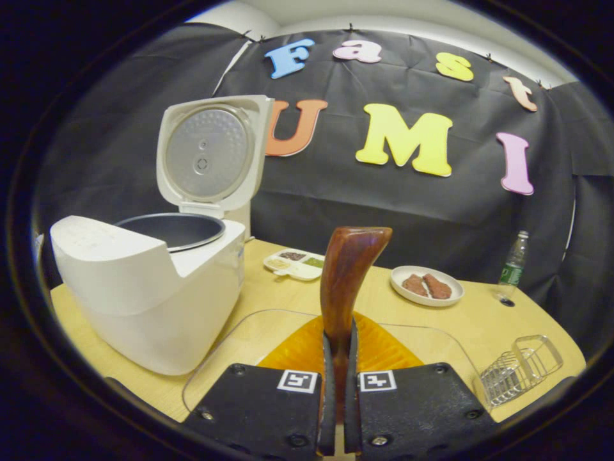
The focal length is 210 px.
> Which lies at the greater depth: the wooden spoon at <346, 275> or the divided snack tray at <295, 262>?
Farther: the divided snack tray
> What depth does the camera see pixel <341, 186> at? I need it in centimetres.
69.9 cm or so.
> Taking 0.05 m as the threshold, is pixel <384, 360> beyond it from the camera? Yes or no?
Yes.
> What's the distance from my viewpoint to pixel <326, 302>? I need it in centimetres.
It's 10.0 cm away.
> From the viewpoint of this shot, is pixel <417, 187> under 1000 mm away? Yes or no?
Yes.
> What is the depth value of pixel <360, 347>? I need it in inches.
Its depth is about 3.5 in.
